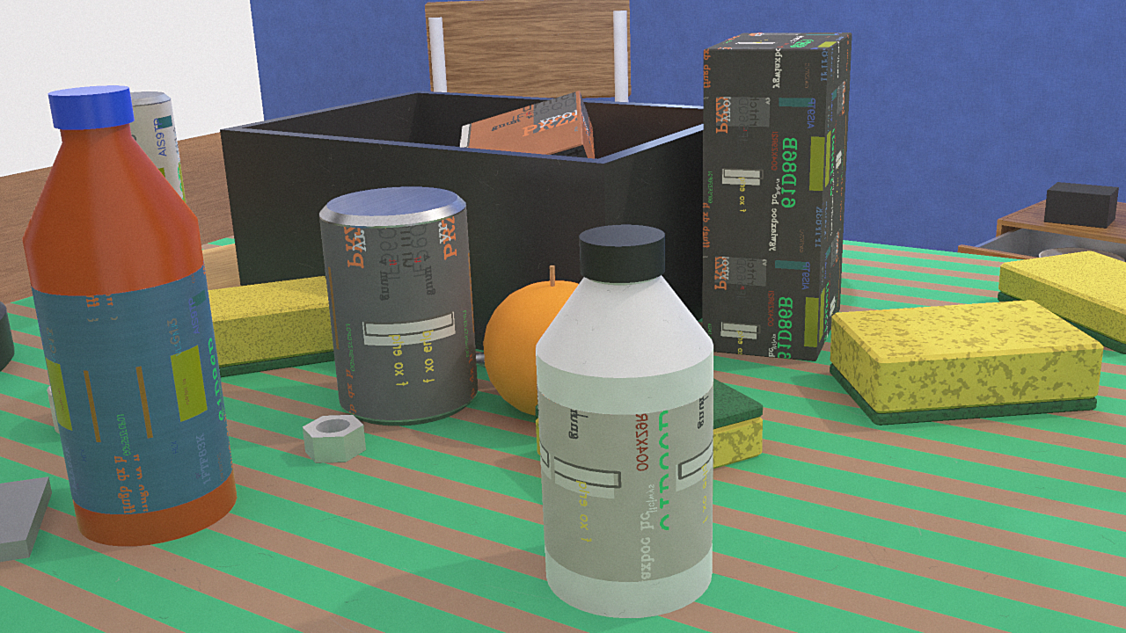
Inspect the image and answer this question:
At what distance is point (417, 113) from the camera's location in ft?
2.968

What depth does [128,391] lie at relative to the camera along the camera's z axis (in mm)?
453

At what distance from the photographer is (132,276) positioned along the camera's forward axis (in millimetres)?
441

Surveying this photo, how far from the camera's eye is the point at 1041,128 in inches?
114.65

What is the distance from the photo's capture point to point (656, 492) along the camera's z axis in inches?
15.59

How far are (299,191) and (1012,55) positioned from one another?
2.622 metres

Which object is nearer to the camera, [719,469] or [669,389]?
[669,389]

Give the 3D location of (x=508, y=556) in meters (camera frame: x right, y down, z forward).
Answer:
(-0.022, 0.096, 0.455)

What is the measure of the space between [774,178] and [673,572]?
28.0 centimetres

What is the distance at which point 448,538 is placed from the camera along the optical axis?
470 millimetres

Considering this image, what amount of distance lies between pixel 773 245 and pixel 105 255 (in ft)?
1.158

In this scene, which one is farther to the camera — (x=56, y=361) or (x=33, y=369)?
(x=33, y=369)

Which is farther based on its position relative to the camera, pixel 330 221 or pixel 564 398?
pixel 330 221

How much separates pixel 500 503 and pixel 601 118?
1.281 ft

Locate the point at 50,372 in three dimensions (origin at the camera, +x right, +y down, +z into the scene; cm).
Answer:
(-20.8, 2.3, 46.1)

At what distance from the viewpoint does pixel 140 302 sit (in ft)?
1.460

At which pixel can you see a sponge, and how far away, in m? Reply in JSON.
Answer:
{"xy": [963, 362], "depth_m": 0.553}

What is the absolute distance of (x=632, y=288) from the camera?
1.281 feet

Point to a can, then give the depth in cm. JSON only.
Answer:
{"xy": [400, 303], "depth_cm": 55.6}
